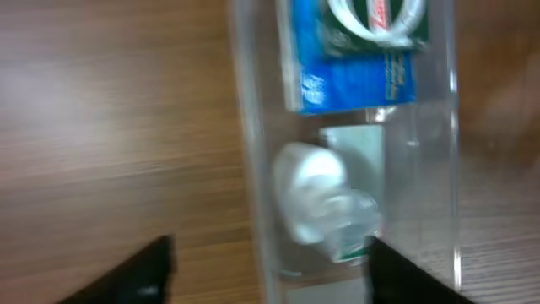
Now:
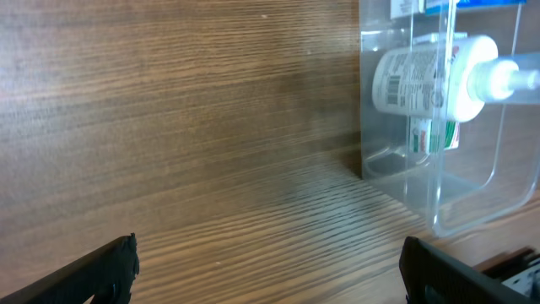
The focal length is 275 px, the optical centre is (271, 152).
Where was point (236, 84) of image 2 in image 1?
[120, 178]
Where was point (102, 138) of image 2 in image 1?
out of view
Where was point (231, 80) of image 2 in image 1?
[115, 175]
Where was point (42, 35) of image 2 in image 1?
out of view
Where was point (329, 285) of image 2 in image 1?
out of view
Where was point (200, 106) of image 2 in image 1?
[85, 198]
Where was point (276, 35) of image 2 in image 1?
[159, 133]
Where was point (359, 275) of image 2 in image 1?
out of view
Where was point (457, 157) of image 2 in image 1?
hidden
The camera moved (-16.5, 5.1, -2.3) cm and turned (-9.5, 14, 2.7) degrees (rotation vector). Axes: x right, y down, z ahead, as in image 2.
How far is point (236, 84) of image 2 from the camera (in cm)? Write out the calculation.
In image 1: (120, 178)
Lens distortion: small
Corrected for the turn = (120, 178) rotated by (9.5, -14, -2.7) degrees = (18, 143)
Parallax in x = 18 − 236 = -218 px
Pixels from centre = 18 − 271 = -253 px
Depth = (focal length × move right − pixels from centre × move ahead) ÷ parallax = (275 × (-16.5) − (-253) × (-2.3)) ÷ (-218) = (-4537.5 − 581.9) ÷ (-218) = -5119.4 ÷ (-218) = 23.5 cm
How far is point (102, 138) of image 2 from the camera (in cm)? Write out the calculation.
In image 1: out of view, so can't triangulate
Depth ≈ 20.7 cm
